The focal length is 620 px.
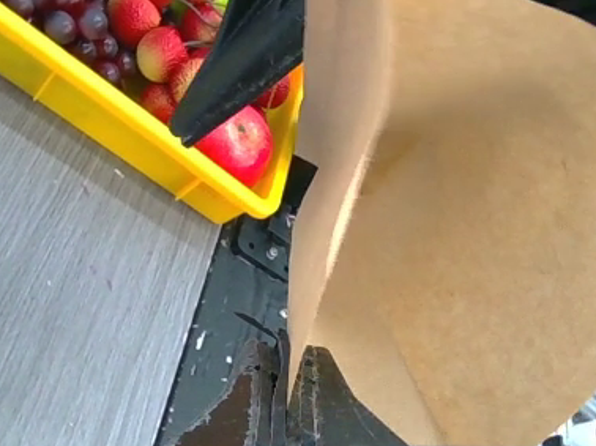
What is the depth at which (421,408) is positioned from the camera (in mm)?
130

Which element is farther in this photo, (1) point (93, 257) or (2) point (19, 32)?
(1) point (93, 257)

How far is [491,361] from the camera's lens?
12.9 cm

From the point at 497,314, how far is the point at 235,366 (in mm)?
371

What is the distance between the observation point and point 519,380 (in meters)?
0.13

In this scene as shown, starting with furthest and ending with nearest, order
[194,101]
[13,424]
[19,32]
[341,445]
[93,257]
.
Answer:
[93,257] > [19,32] > [13,424] > [194,101] > [341,445]

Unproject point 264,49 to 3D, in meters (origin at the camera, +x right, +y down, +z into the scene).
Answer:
(-0.008, -0.040, 0.149)

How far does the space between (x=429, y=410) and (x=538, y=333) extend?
0.03 meters

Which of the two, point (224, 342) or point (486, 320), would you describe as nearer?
point (486, 320)

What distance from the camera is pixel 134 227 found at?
0.47 meters

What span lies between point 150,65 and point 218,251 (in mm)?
153

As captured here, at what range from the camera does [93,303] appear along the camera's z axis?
0.42m

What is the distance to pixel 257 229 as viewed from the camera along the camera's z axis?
54.4cm

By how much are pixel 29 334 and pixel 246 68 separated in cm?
29.5

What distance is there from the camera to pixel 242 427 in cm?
8.7

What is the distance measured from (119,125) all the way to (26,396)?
0.20m

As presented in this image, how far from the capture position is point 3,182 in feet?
1.34

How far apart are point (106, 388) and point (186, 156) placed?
0.554ft

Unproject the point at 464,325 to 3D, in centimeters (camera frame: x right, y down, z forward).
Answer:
(3.5, 2.2, 12.9)

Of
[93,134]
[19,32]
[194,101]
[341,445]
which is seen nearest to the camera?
[341,445]

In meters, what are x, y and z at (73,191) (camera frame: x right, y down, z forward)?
(-0.159, -0.022, 0.443)

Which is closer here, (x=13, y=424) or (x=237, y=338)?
(x=13, y=424)

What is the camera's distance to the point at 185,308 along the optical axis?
46.7 cm
